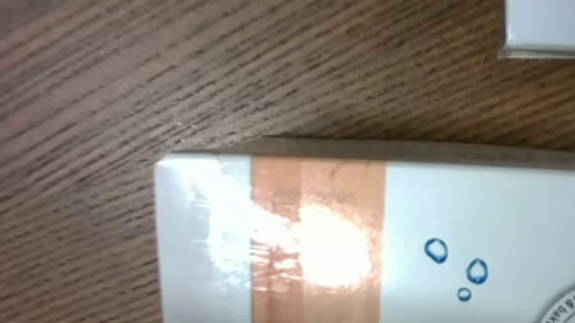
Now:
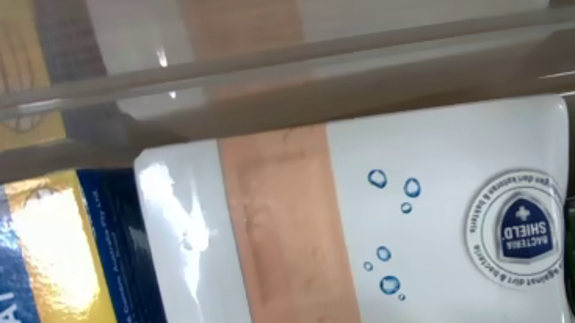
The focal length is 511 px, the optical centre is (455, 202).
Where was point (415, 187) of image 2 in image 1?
moved
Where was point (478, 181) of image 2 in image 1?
moved
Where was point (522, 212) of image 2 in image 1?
moved
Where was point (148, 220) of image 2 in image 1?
moved
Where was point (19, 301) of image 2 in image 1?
out of view
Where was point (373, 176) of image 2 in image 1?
moved
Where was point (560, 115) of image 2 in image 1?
moved
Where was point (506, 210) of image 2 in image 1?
moved
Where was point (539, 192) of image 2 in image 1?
moved
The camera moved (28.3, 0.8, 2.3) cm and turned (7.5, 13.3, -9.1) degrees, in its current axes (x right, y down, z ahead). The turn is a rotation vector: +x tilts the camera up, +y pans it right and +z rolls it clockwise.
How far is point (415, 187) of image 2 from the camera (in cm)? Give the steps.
In image 1: it moved, so can't triangulate
Estimated depth ≈ 9.2 cm
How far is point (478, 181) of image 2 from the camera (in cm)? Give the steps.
In image 1: it moved, so can't triangulate
Estimated depth ≈ 9.3 cm
